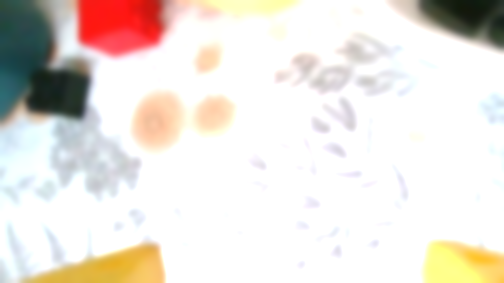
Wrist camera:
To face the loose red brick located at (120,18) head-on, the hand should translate 0.103 meters left and 0.027 meters up.
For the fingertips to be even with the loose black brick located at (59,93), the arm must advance 0.169 meters.
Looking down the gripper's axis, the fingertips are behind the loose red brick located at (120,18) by 0.167 meters.
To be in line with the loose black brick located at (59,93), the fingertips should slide 0.154 meters left.
